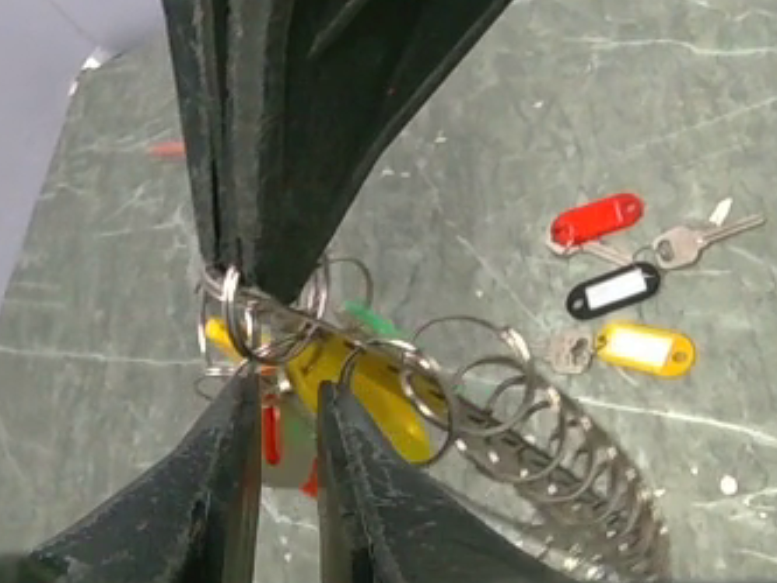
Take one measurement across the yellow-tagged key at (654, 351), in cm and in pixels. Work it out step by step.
Actual span ≈ 4.6 cm
Opposite edges: (599, 337), (694, 361)
Span in the image = √((694 - 599)² + (361 - 337)²) = 98 px
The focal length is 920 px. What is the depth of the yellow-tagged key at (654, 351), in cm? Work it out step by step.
Distance = focal length · actual span / span in the image = 920 · 4.6 / 98 = 43.2 cm
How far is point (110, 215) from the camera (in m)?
0.78
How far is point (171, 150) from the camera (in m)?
0.77
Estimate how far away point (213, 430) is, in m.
0.12
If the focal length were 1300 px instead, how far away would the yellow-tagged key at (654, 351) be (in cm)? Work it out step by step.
Distance = focal length · actual span / span in the image = 1300 · 4.6 / 98 = 61.0 cm
